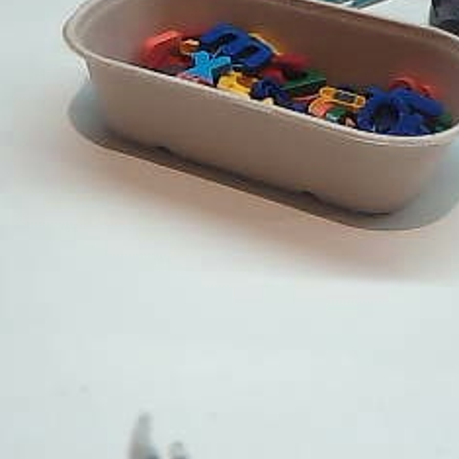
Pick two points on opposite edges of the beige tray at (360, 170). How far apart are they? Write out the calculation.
Actual size ≈ 16.9 cm
Opposite edges: (67, 40), (458, 135)
Size in the image = √((458 - 67)² + (135 - 40)²) = 402 px
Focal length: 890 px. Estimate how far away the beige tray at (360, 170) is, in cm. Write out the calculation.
Distance from the camera = focal length × actual size / size in the image = 890 × 16.9 / 402 = 37.4 cm
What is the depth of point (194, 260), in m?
0.340
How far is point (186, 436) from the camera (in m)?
0.270
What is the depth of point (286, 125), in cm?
34.9
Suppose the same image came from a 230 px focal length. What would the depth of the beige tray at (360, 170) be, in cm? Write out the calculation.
Distance from the camera = focal length × actual size / size in the image = 230 × 16.9 / 402 = 9.7 cm
